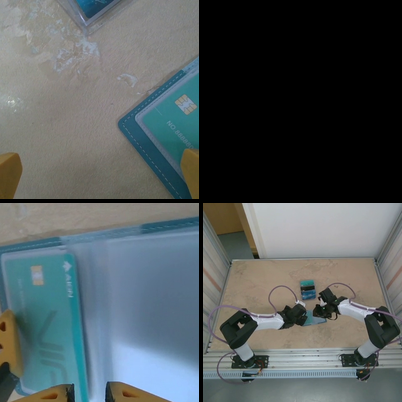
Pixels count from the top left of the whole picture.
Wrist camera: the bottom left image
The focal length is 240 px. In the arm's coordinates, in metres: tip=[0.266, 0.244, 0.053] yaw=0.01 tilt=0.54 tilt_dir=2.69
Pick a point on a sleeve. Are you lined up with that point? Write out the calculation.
Sleeve: pixel (177, 301)
Going straight down, the gripper lands at: (124, 358)
Gap right in the image ≈ 0.022 m
Gap up in the image ≈ 0.032 m
Image right, in the arm's axes = (cos(yaw), sin(yaw)) = (cos(0.01), sin(0.01)) = (1.000, 0.010)
Image up, in the arm's axes = (-sin(yaw), cos(yaw)) = (-0.010, 1.000)
Move = gap right × image right + gap up × image up = 0.022 × (1.000, 0.010) + 0.032 × (-0.010, 1.000) = (0.022, 0.032) m
Goal = tip + move = (0.266, 0.244) + (0.022, 0.032) = (0.288, 0.276) m
Distance to move = √(0.022² + 0.032²) = 0.039 m
Lined up (within 0.02 m)? 0.039 ≥ 0.02, so no
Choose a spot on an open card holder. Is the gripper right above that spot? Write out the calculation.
Open card holder: pixel (141, 226)
Going straight down, the gripper lands at: (124, 358)
Gap right in the image ≈ 0.004 m
Gap up in the image ≈ 0.063 m
Image right, in the arm's axes = (cos(yaw), sin(yaw)) = (cos(0.01), sin(0.01)) = (1.000, 0.010)
Image up, in the arm's axes = (-sin(yaw), cos(yaw)) = (-0.010, 1.000)
Move = gap right × image right + gap up × image up = 0.004 × (1.000, 0.010) + 0.063 × (-0.010, 1.000) = (0.003, 0.063) m
Goal = tip + move = (0.266, 0.244) + (0.003, 0.063) = (0.269, 0.307) m
Distance to move = √(0.003² + 0.063²) = 0.063 m
Lined up (within 0.02 m)? 0.063 ≥ 0.02, so no
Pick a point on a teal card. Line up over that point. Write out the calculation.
Teal card: pixel (51, 326)
Going straight down, the gripper lands at: (124, 358)
Gap right in the image ≈ -0.046 m
Gap up in the image ≈ 0.009 m
Image right, in the arm's axes = (cos(yaw), sin(yaw)) = (cos(0.01), sin(0.01)) = (1.000, 0.010)
Image up, in the arm's axes = (-sin(yaw), cos(yaw)) = (-0.010, 1.000)
Move = gap right × image right + gap up × image up = -0.046 × (1.000, 0.010) + 0.009 × (-0.010, 1.000) = (-0.046, 0.009) m
Goal = tip + move = (0.266, 0.244) + (-0.046, 0.009) = (0.220, 0.253) m
Distance to move = √((-0.046)² + 0.009²) = 0.047 m
Lined up to begin with (within 0.02 m)? 0.047 ≥ 0.02, so no
